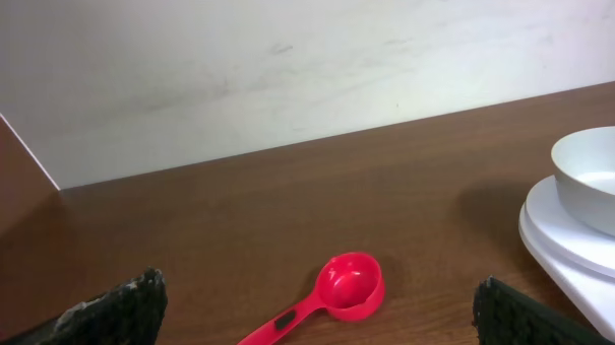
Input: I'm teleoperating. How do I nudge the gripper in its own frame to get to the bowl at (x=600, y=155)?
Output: Right 25.1 cm, then down 4.2 cm, then forward 20.8 cm.
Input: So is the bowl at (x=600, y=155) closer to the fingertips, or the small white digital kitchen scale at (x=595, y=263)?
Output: The small white digital kitchen scale.
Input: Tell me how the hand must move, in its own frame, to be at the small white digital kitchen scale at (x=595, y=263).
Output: Right 19.8 cm, then down 9.0 cm, then forward 11.7 cm.
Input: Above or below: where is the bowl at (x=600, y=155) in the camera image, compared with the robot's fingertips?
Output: Above.
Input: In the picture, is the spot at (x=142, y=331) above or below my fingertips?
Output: Below.
